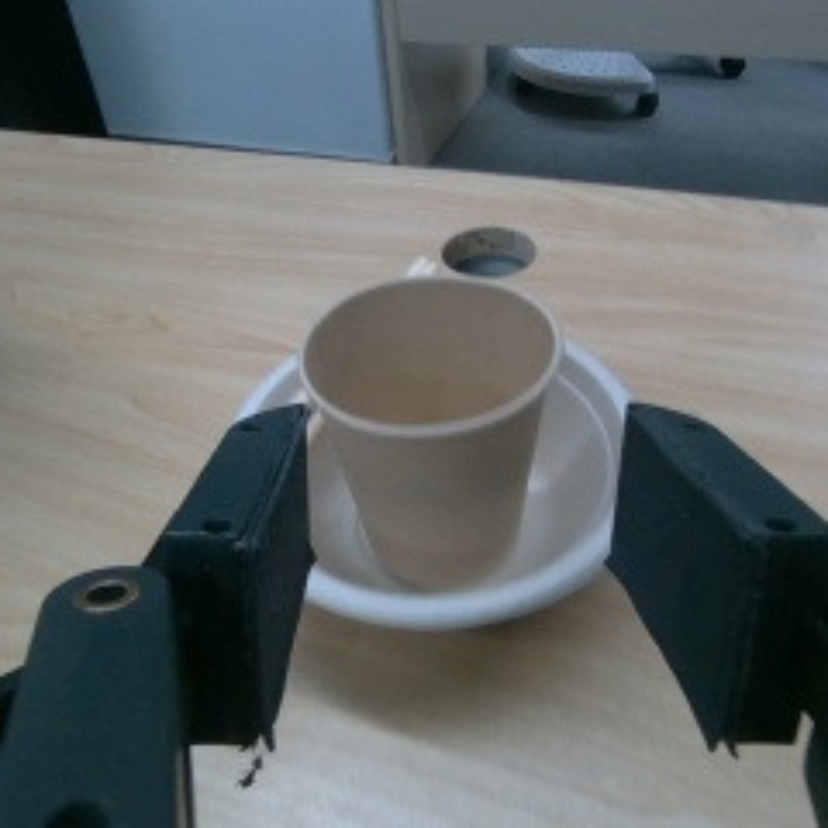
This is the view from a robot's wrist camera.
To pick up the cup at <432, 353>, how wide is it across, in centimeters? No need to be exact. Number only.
6
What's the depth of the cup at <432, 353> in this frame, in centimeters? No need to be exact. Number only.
24
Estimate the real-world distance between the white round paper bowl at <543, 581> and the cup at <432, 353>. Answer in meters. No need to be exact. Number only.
0.08
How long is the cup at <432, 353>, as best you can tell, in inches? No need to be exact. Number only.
4
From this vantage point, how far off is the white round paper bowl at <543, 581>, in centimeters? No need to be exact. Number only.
20
